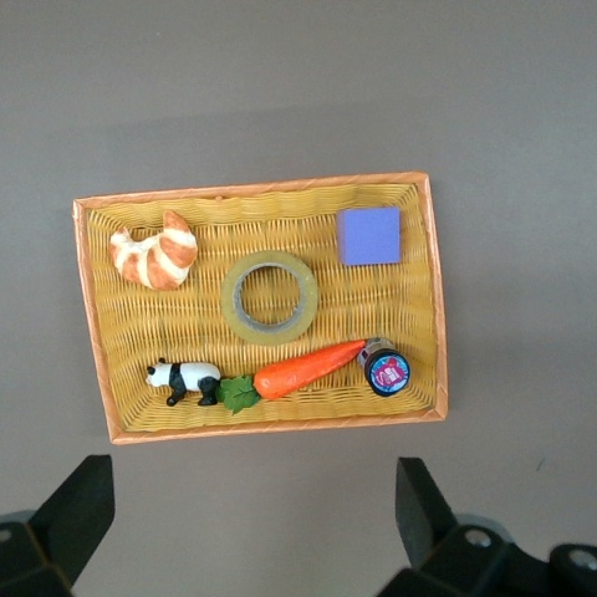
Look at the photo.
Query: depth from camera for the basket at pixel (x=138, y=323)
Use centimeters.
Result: 59.8 cm from the camera.
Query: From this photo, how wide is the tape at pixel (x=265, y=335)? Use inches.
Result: It measures about 4.3 in.
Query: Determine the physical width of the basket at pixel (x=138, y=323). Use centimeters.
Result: Looks like 27.8 cm.
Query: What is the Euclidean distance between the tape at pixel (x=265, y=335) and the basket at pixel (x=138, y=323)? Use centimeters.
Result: My estimate is 16.4 cm.
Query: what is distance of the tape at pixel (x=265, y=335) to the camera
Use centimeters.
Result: 56.0 cm from the camera.
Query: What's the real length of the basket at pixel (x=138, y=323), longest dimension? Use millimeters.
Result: Probably 396 mm.
